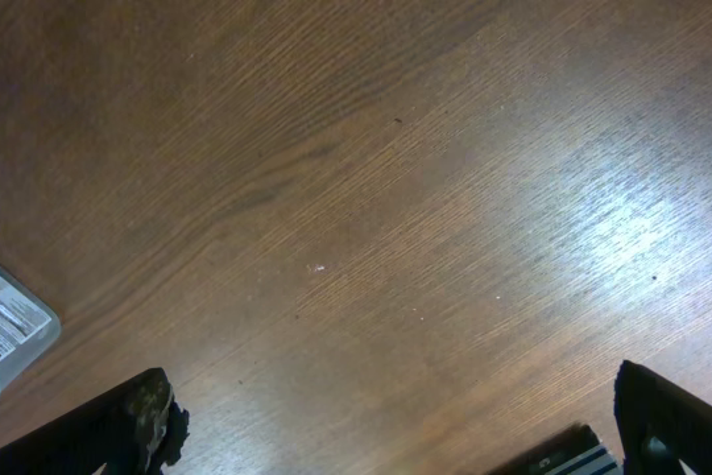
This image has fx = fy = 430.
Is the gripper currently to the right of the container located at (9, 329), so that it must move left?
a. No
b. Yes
b. Yes
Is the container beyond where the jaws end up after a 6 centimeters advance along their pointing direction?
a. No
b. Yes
b. Yes
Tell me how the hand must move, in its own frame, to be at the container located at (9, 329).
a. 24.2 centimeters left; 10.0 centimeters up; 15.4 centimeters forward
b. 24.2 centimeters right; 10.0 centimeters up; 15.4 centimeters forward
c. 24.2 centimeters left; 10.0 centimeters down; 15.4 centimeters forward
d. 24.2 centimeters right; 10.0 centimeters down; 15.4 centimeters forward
c. 24.2 centimeters left; 10.0 centimeters down; 15.4 centimeters forward
